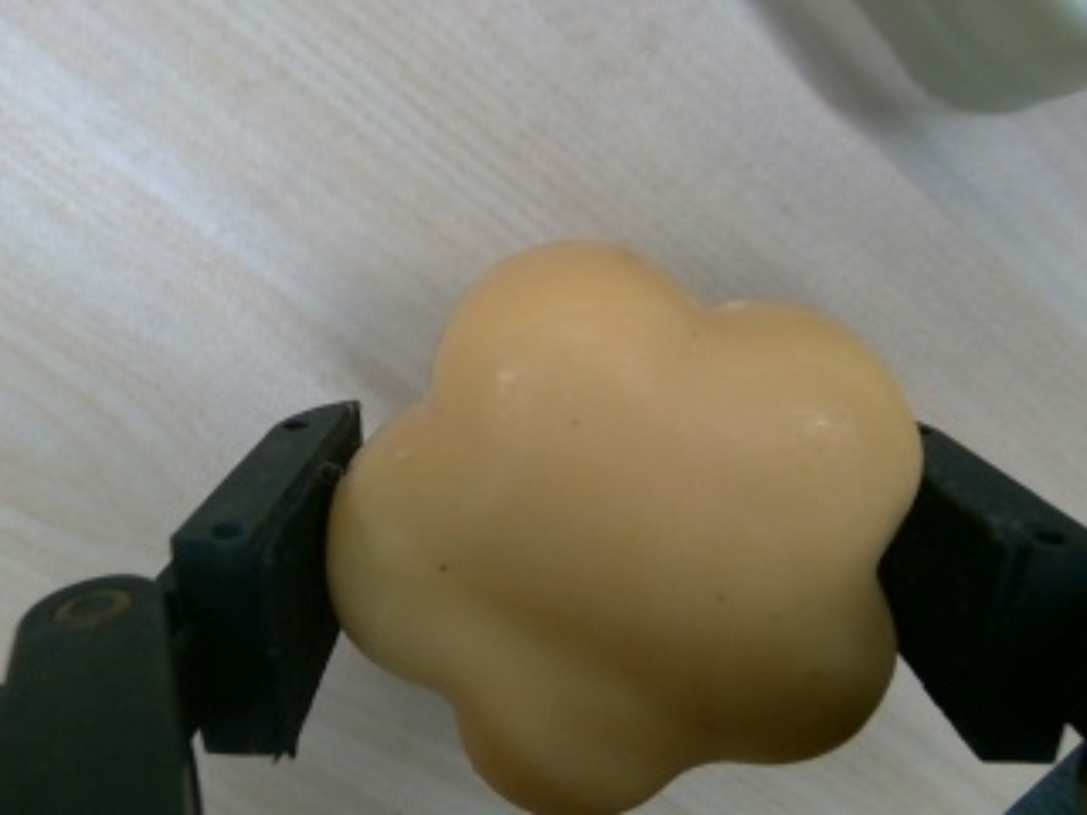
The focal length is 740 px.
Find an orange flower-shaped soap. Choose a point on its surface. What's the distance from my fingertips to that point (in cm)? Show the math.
Where the fingertips would meet: at (589, 463), depth ≈ 11.2 cm
Orange flower-shaped soap: at (626, 524), depth ≈ 6.4 cm
Ahead = object depth - fingertip depth = 6.4 - 11.2 = -4.8 cm
Right of the fingertips ≈ -0.1 cm
Down from the fingertips ≈ 0.2 cm
Total distance = sqrt(ahead^2 + right^2 + down^2) = sqrt((-4.8)^2 + (-0.1)^2 + 0.2^2) = 4.8 cm
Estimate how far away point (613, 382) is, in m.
0.063
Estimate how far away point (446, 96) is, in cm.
11.7
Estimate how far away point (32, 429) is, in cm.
12.8
